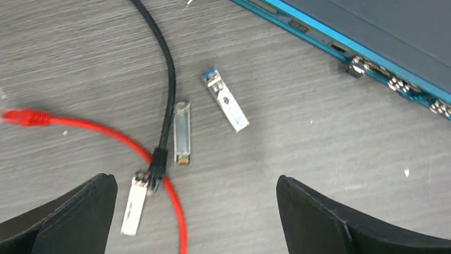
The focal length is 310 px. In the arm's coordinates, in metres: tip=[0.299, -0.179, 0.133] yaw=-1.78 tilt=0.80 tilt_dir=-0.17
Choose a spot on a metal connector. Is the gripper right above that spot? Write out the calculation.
Metal connector: at (137, 196)
Going straight down, the gripper lands at: (201, 154)
Offset right in the picture ≈ -0.057 m
Offset up in the picture ≈ -0.037 m
Picture right, in the arm's axes = (cos(yaw), sin(yaw)) = (cos(-1.78), sin(-1.78)) = (-0.208, -0.978)
Picture up, in the arm's axes = (-sin(yaw), cos(yaw)) = (0.978, -0.208)
Move = offset right × picture right + offset up × picture up = -0.057 × (-0.208, -0.978) + (-0.037) × (0.978, -0.208) = (-0.024, 0.063) m
Goal = tip + move = (0.299, -0.179) + (-0.024, 0.063) = (0.275, -0.116) m
Distance to move = √((-0.024)² + 0.063²) = 0.067 m
Lined up (within 0.02 m)? 0.067 ≥ 0.02, so no
